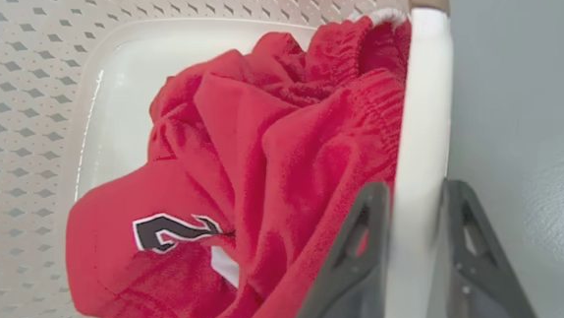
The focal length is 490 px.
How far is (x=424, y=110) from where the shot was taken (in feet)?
0.310

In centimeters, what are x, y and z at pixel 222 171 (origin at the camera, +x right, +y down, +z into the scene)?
(-1.9, 0.4, 17.1)

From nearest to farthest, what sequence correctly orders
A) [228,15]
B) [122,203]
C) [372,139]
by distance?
[372,139], [122,203], [228,15]

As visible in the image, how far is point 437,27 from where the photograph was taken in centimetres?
9.7

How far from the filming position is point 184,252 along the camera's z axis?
20.7cm

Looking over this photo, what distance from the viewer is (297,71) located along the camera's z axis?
0.660 feet

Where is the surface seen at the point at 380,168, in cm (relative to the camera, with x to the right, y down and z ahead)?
(2.6, 0.3, 12.8)

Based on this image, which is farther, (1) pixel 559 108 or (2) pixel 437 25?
(1) pixel 559 108

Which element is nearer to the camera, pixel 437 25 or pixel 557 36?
pixel 437 25

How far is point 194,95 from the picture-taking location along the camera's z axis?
183 millimetres

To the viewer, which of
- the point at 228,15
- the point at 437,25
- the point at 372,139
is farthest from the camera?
the point at 228,15

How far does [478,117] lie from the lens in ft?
0.728

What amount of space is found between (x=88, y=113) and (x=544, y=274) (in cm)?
27.6

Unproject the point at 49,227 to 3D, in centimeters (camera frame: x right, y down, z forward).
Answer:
(-13.1, 4.0, 31.3)

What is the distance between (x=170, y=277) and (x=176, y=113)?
6.8 cm

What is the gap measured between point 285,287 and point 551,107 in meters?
0.157

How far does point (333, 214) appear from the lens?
0.420ft

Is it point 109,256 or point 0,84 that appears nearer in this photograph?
point 109,256

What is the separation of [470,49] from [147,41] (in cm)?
19.0

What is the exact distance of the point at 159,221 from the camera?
18.4cm

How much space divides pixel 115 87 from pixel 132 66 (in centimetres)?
1.7

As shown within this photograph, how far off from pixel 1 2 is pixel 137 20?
6.3 cm

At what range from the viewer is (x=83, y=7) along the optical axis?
28.8cm
